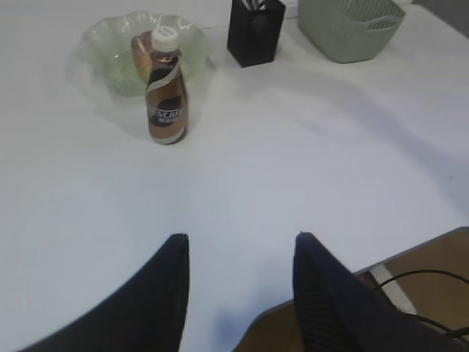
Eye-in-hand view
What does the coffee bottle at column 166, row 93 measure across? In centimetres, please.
About 4.7 centimetres
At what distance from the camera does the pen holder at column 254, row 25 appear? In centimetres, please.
About 62.6 centimetres
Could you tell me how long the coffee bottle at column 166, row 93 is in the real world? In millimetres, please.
About 163 millimetres
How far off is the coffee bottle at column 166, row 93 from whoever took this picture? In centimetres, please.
About 46.3 centimetres
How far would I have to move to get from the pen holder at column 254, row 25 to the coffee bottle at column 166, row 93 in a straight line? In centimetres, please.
About 25.2 centimetres
